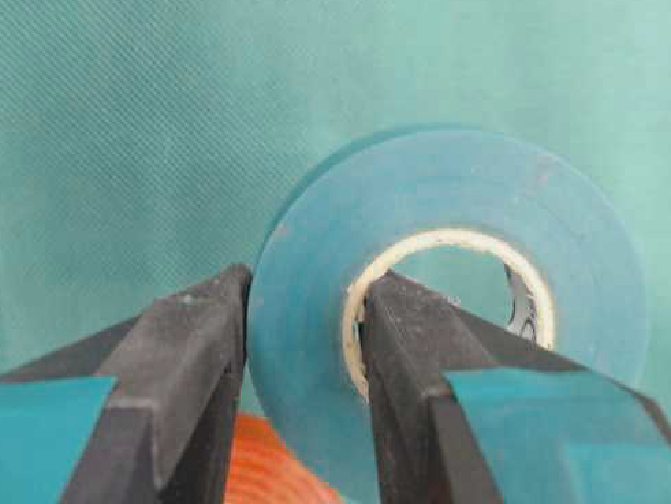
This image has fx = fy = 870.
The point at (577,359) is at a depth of 0.14 meters.
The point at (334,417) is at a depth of 0.14 meters.
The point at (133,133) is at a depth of 0.22 meters.
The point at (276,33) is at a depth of 0.22 meters.
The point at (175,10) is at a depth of 0.21 meters.
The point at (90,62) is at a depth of 0.21 meters.
